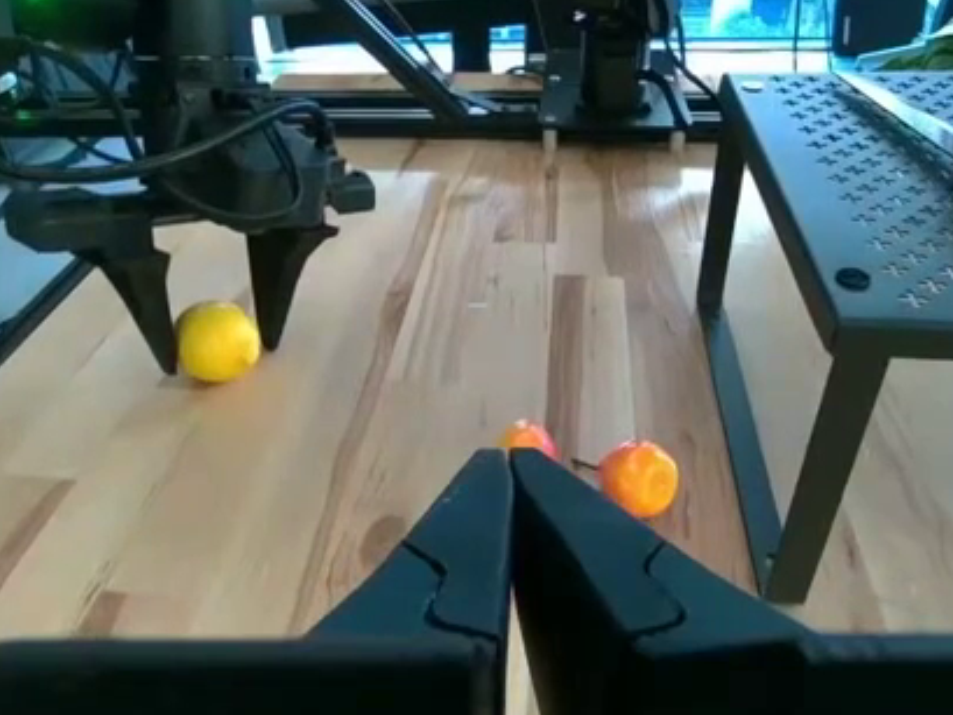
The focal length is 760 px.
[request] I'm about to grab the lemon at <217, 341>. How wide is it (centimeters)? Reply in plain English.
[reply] From the image, the width of the lemon at <217, 341> is estimated at 4.2 centimeters.
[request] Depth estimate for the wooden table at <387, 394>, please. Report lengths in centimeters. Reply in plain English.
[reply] The wooden table at <387, 394> sits 39.9 centimeters from the camera.
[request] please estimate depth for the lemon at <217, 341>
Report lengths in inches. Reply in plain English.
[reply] From the lens, the lemon at <217, 341> is about 15.6 inches away.
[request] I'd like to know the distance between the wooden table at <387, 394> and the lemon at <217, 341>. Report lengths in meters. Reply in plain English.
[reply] The straight-line distance between the wooden table at <387, 394> and the lemon at <217, 341> is 0.093 meters.
